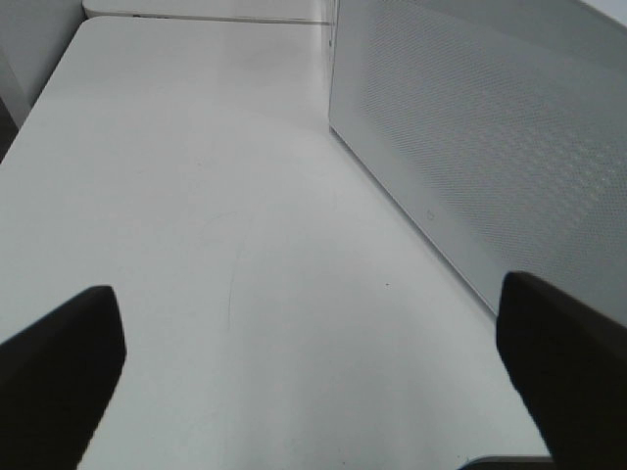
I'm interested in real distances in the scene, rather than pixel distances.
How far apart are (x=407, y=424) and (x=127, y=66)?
0.523 m

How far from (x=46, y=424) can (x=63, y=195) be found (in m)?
0.431

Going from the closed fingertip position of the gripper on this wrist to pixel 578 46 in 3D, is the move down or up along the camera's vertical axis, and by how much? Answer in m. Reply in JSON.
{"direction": "up", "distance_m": 0.121}

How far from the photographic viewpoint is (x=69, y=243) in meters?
0.435

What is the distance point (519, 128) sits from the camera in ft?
1.025

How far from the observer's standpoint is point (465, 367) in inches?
14.77

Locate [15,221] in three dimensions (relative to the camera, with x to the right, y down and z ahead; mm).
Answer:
(-272, 8, 448)

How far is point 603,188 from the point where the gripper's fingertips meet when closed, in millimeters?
230

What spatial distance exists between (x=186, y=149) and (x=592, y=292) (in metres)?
0.395

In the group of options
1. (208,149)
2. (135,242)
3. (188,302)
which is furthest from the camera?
(208,149)

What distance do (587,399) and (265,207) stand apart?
15.58 inches

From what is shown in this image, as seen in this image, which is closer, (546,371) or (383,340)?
(546,371)

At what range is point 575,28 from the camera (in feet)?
0.847

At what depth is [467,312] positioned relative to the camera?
40.6 centimetres

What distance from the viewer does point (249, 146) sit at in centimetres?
52.7

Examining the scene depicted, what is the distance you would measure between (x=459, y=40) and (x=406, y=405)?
0.260 meters

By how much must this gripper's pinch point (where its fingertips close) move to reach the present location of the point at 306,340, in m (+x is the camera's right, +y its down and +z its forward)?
(-0.004, 0.069, 0.263)

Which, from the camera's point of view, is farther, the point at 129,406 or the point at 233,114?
the point at 233,114

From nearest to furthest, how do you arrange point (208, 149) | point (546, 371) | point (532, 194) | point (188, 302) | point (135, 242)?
point (546, 371) → point (532, 194) → point (188, 302) → point (135, 242) → point (208, 149)

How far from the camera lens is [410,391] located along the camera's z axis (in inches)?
14.23

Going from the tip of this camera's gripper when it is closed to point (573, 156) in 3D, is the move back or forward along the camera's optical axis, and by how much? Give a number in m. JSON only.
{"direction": "forward", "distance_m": 0.164}

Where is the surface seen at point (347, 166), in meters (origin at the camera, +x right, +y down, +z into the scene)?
(0.038, -0.050, 0.513)

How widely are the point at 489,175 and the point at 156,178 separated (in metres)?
0.318

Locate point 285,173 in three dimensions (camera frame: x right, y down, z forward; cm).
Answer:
(-2.7, -4.1, 50.2)

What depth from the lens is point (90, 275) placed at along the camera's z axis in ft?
1.357

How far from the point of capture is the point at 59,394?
94 millimetres

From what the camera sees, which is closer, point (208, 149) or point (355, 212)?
point (355, 212)
